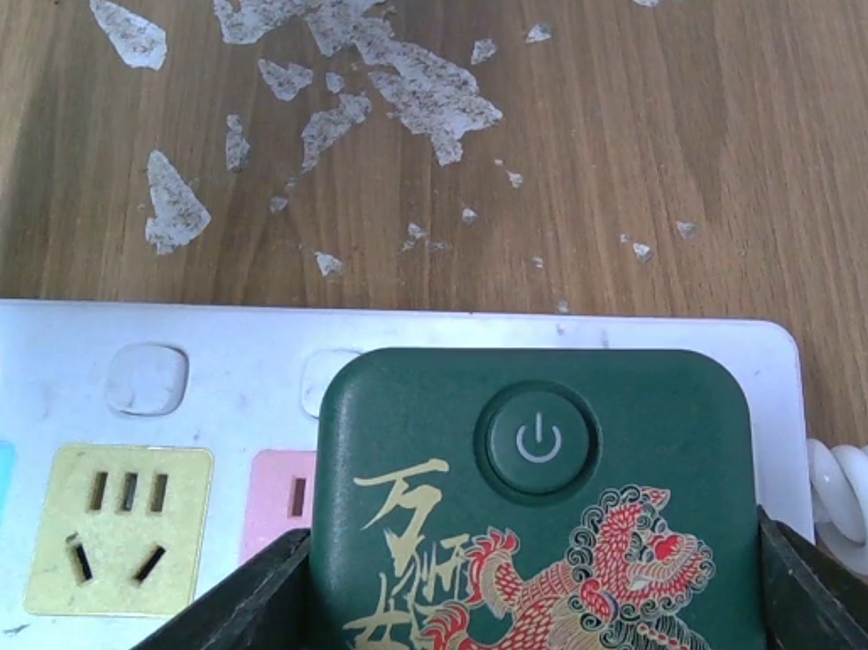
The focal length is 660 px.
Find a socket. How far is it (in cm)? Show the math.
Position in the image: (125, 505)
Endpoints: (115, 615), (122, 446)
Apparent span = sqrt((122 - 115)^2 + (615 - 446)^2) = 169 px
Physical span: about 3.4 cm
Depth = focal length * physical span / apparent span = 660 * 3.4 / 169 = 13.3 cm
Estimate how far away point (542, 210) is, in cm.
19.3
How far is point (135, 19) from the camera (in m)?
0.210
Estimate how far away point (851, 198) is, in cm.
19.7
